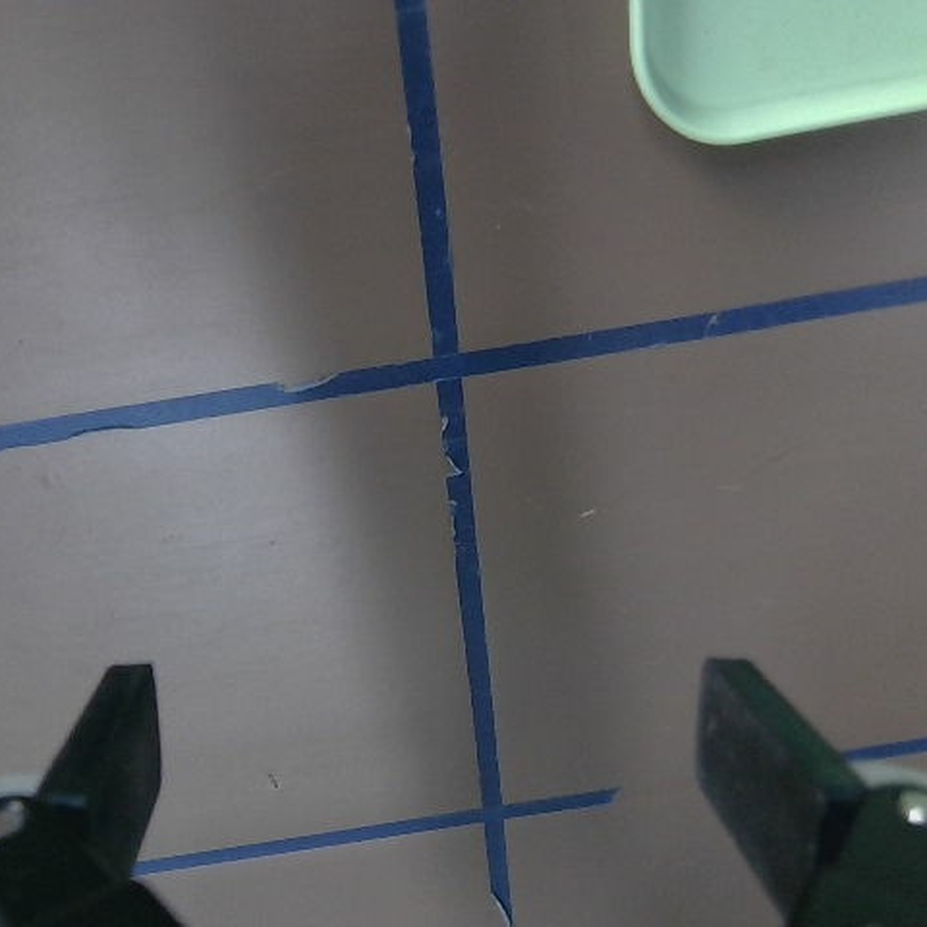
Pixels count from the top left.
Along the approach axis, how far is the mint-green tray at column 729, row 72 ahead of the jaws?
0.173 meters
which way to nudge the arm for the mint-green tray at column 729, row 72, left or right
right
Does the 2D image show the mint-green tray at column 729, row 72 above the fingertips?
yes
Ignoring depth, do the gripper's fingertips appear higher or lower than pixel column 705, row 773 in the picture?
higher
